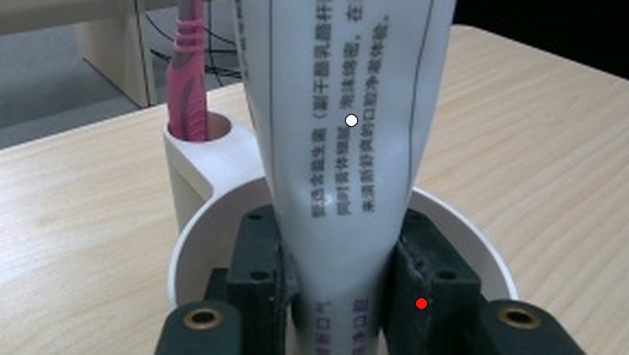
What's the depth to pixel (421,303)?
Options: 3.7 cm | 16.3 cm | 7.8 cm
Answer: 7.8 cm
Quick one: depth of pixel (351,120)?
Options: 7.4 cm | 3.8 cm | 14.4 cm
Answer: 7.4 cm
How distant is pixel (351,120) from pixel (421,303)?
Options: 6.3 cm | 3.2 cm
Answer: 3.2 cm
